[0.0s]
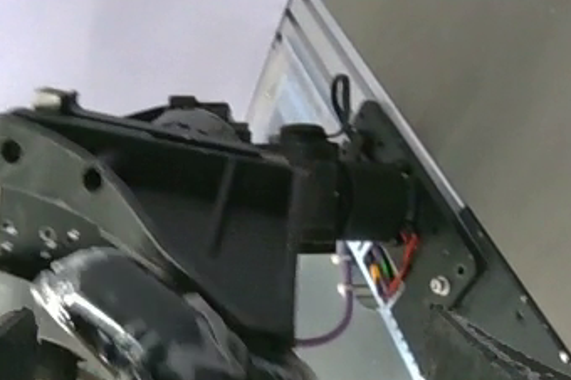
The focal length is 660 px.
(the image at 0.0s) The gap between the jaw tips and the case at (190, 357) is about 2 centimeters.
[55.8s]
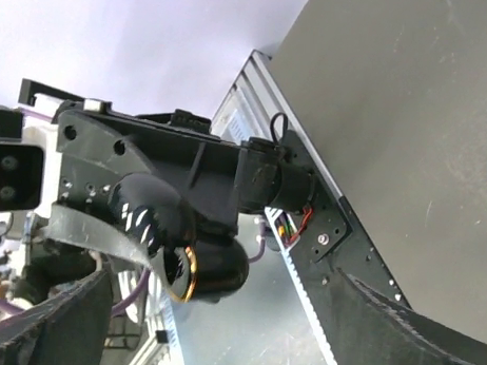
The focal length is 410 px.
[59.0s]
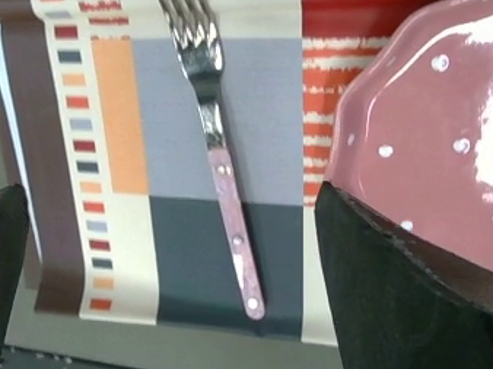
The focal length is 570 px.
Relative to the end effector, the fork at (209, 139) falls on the right.
